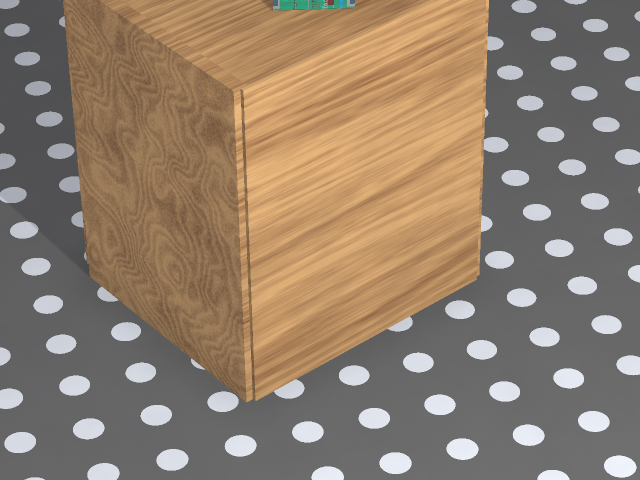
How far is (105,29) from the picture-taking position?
183.8 centimetres

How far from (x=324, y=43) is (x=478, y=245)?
312mm

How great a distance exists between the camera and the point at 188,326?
6.335 feet

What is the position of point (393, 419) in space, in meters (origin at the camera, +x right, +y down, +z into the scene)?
(0.059, 0.143, 1.886)

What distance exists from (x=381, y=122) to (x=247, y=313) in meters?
0.182

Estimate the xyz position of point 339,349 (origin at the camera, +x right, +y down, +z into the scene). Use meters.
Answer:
(0.016, 0.090, 1.947)

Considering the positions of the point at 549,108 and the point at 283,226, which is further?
the point at 549,108

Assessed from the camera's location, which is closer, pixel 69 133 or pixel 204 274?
pixel 204 274

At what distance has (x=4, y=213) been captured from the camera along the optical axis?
211.4cm

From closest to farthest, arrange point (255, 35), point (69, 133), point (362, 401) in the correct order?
point (255, 35) → point (362, 401) → point (69, 133)

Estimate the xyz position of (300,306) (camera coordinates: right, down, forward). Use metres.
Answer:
(-0.016, 0.053, 1.887)

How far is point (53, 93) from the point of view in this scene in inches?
89.27

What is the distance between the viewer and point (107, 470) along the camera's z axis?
1843 mm

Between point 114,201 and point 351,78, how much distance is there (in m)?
0.259

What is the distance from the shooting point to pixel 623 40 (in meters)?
2.330

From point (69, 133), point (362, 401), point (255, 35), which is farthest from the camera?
point (69, 133)

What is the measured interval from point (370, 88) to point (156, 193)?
0.646 feet

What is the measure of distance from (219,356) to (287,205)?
6.34 inches

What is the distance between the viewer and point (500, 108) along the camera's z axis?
88.08 inches

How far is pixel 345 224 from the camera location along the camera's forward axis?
187.6 cm

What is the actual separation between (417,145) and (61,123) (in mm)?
467

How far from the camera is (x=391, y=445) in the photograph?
6.108ft

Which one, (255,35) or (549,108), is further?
(549,108)
